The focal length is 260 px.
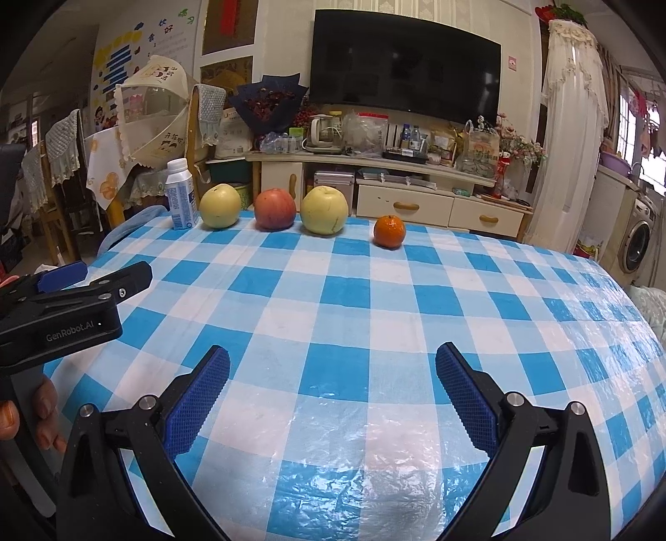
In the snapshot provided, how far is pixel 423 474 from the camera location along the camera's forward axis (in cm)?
13.0

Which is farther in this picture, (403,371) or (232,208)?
(232,208)

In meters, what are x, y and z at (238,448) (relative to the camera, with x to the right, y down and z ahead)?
(-0.068, 0.122, 0.141)

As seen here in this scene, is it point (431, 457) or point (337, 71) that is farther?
point (337, 71)

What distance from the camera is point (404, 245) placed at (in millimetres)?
410

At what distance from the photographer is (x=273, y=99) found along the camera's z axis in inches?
47.11

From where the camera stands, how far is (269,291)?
29.3cm

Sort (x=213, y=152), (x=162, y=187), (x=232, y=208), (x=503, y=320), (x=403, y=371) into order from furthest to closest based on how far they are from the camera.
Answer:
(x=213, y=152) → (x=162, y=187) → (x=232, y=208) → (x=503, y=320) → (x=403, y=371)

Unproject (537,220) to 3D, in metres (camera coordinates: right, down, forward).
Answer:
(1.331, -0.363, 1.274)

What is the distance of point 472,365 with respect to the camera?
0.693 ft

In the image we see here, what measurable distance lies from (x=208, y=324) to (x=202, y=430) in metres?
0.12

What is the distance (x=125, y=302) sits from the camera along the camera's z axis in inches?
9.81

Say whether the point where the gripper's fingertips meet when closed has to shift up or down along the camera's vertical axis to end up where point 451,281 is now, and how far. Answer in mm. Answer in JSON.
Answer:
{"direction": "up", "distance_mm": 29}

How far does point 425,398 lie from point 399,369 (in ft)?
0.12

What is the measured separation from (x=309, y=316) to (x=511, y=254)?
413 millimetres

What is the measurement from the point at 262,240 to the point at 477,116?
1642 millimetres

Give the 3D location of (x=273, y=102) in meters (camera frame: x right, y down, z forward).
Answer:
(-0.350, -0.988, 1.190)

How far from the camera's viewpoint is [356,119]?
3.817 feet

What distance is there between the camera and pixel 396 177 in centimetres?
135.3

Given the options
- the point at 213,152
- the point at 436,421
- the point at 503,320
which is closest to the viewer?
the point at 436,421

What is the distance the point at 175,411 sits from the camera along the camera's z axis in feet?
0.20

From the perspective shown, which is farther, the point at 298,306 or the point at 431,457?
the point at 298,306

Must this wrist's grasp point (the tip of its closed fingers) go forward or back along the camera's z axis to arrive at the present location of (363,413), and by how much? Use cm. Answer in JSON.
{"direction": "forward", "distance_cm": 4.5}

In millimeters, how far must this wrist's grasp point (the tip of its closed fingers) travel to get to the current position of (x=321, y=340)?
111

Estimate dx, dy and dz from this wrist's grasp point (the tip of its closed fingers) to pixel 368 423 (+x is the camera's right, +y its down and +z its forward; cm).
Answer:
(2.4, 7.4, 3.8)

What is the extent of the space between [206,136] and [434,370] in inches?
61.43

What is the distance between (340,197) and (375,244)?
0.09 m
